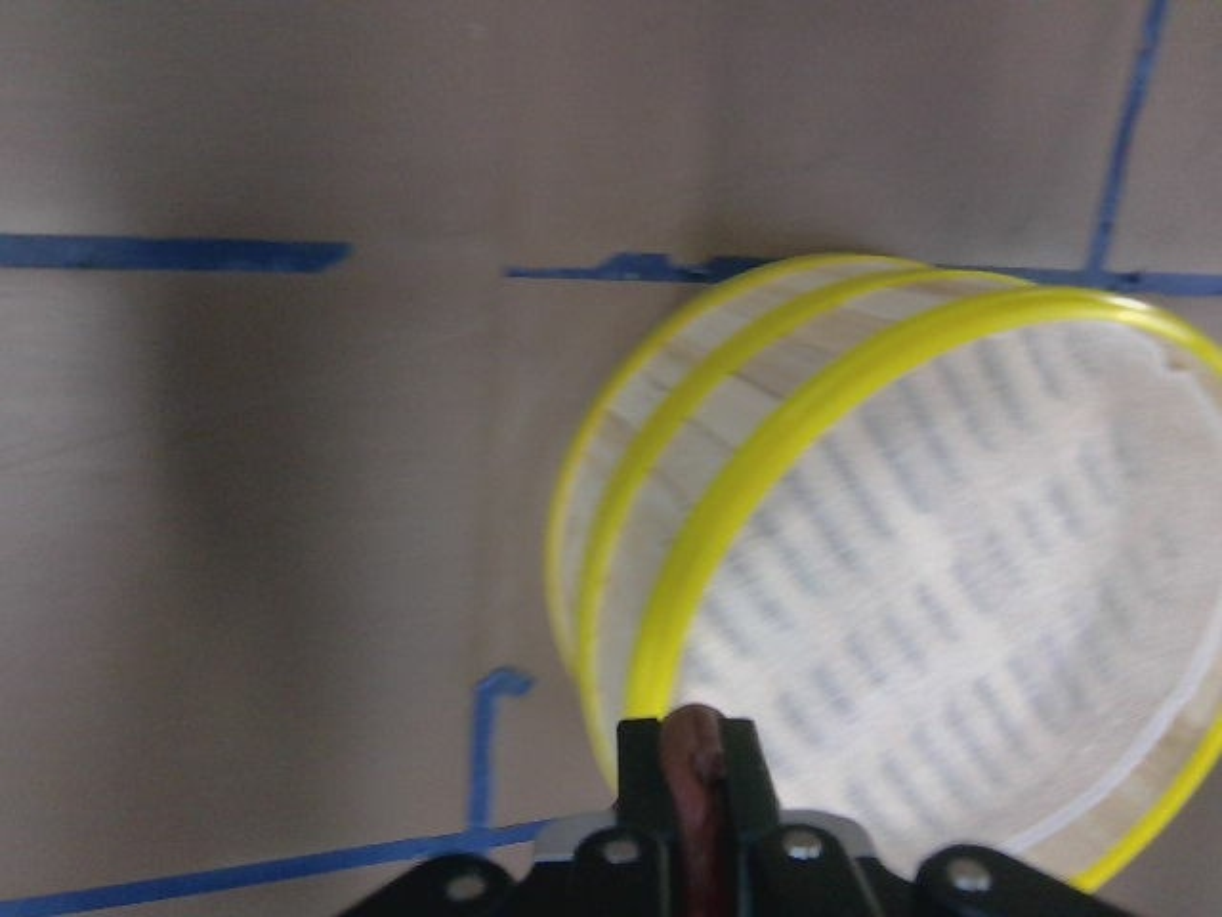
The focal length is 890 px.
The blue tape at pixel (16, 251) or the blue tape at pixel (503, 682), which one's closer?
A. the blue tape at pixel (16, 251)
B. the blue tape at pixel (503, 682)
A.
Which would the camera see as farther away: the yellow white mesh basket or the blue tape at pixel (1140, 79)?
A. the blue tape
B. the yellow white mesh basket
A.
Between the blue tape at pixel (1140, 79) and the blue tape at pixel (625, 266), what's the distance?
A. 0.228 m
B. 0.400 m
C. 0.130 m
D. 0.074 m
A.
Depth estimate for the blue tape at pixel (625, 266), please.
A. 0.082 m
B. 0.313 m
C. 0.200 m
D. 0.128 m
B.
